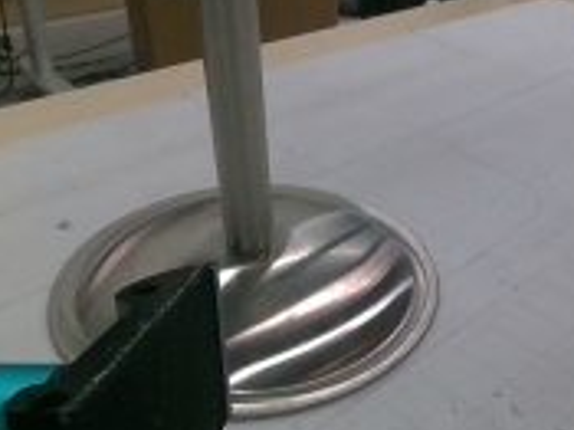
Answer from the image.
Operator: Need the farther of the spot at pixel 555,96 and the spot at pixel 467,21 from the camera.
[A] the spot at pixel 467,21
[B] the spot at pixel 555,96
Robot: [A]
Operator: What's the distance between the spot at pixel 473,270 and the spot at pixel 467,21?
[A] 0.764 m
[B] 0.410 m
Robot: [B]
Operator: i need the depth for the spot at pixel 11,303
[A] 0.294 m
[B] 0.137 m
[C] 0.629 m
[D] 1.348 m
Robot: [A]
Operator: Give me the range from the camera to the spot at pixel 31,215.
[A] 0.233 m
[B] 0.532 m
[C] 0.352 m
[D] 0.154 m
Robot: [C]
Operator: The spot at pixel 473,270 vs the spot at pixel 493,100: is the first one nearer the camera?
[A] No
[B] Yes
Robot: [B]
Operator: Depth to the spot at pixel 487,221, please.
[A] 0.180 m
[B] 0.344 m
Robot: [B]
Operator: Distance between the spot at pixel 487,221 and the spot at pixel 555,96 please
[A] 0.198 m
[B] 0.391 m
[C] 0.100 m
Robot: [A]
